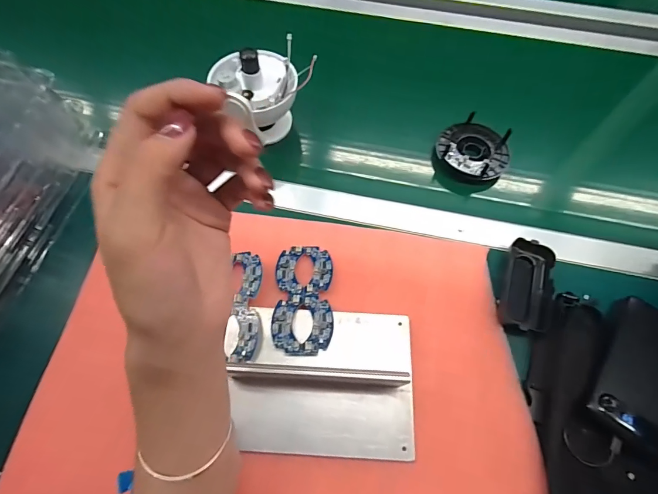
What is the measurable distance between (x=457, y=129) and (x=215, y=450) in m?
0.503

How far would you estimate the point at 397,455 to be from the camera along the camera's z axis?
33.3cm

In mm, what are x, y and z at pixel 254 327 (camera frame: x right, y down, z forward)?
(-80, 86, 372)

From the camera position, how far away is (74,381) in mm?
386

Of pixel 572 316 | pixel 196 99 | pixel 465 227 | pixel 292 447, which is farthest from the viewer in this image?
pixel 465 227

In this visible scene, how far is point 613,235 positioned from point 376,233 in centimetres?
34.5

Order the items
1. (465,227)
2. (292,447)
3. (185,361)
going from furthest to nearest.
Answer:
(465,227) → (292,447) → (185,361)

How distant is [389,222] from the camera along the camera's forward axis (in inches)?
17.96

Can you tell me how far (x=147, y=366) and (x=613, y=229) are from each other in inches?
23.38

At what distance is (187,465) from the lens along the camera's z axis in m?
0.224

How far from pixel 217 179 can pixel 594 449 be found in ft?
1.362

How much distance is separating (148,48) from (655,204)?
1460 millimetres

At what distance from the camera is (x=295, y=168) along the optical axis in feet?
1.889

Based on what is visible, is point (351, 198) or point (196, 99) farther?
point (351, 198)

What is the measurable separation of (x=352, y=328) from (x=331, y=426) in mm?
98

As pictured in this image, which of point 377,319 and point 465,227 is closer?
point 377,319

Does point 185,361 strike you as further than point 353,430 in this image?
No

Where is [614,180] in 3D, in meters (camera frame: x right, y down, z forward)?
(0.681, -0.159, 0.828)

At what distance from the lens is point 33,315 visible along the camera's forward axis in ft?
1.421

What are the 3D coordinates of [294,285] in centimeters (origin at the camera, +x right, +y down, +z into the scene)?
(-4.0, 4.4, 40.0)

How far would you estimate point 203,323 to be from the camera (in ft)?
0.581

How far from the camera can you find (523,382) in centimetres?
37.7

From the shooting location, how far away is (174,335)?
0.167m
